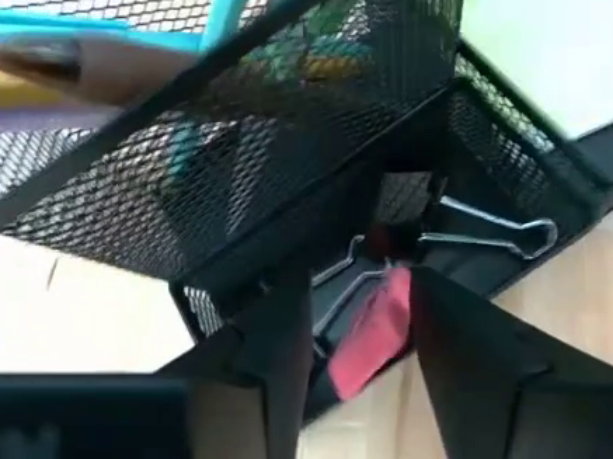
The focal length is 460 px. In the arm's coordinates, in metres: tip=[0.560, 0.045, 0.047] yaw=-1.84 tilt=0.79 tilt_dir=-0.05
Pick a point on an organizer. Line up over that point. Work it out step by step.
Organizer: pixel (124, 184)
Spot straight below the gripper: (381, 320)
Offset right in the image ~ -0.038 m
Offset up in the image ~ 0.010 m
Image right, in the arm's axes = (cos(yaw), sin(yaw)) = (cos(-1.84), sin(-1.84)) = (-0.266, -0.964)
Image up, in the arm's axes = (-sin(yaw), cos(yaw)) = (0.964, -0.266)
Move = offset right * image right + offset up * image up = -0.038 * (-0.266, -0.964) + 0.010 * (0.964, -0.266) = (0.020, 0.034) m
New position = tip + move = (0.560, 0.045) + (0.020, 0.034) = (0.580, 0.079) m
Length of the move = sqrt(0.020**2 + 0.034**2) = 0.039 m
Already lined up (within 0.02 m)? 0.039 >= 0.02, so no
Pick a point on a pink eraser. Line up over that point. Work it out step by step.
Pink eraser: pixel (371, 336)
Spot straight below the gripper: (381, 320)
Offset right in the image ~ 0.001 m
Offset up in the image ~ -0.011 m
Image right, in the arm's axes = (cos(yaw), sin(yaw)) = (cos(-1.84), sin(-1.84)) = (-0.266, -0.964)
Image up, in the arm's axes = (-sin(yaw), cos(yaw)) = (0.964, -0.266)
Move = offset right * image right + offset up * image up = 0.001 * (-0.266, -0.964) + (-0.011) * (0.964, -0.266) = (-0.011, 0.002) m
New position = tip + move = (0.560, 0.045) + (-0.011, 0.002) = (0.549, 0.047) m
Length of the move = sqrt((-0.011)**2 + 0.002**2) = 0.011 m
Already lined up (within 0.02 m)? 0.011 < 0.02, so yes
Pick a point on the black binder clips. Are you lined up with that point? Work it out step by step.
Black binder clips: pixel (487, 235)
Spot straight below the gripper: (381, 320)
Offset right in the image ~ 0.035 m
Offset up in the image ~ 0.024 m
Image right, in the arm's axes = (cos(yaw), sin(yaw)) = (cos(-1.84), sin(-1.84)) = (-0.266, -0.964)
Image up, in the arm's axes = (-sin(yaw), cos(yaw)) = (0.964, -0.266)
Move = offset right * image right + offset up * image up = 0.035 * (-0.266, -0.964) + 0.024 * (0.964, -0.266) = (0.014, -0.040) m
New position = tip + move = (0.560, 0.045) + (0.014, -0.040) = (0.574, 0.005) m
Length of the move = sqrt(0.014**2 + (-0.040)**2) = 0.042 m
Lined up (within 0.02 m)? 0.042 >= 0.02, so no
